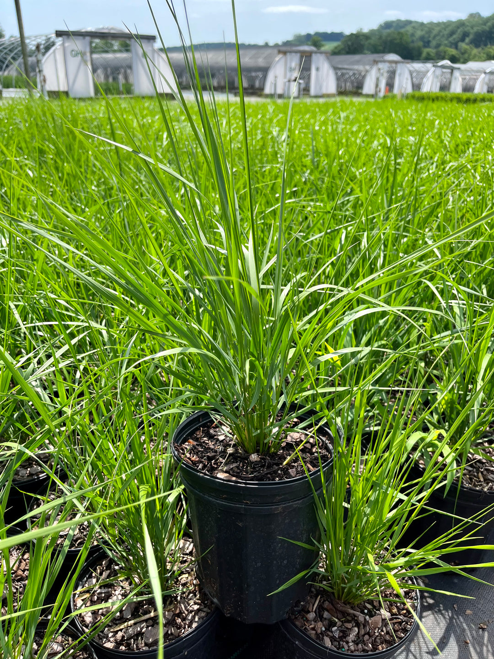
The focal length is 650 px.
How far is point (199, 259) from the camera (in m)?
0.617
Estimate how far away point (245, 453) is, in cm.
63.6
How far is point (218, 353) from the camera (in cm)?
62.2
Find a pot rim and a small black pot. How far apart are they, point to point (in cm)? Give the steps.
Pot rim: pixel (239, 480), depth ≈ 61.9 cm
Small black pot: pixel (251, 535), depth ≈ 62.5 cm
Difference across the image ≈ 5.5 cm
Depth difference = 62.5 - 61.9 = 0.6 cm
Total distance = sqrt(difference across the image^2 + depth difference^2) = sqrt(5.5^2 + 0.6^2) = 5.5 cm
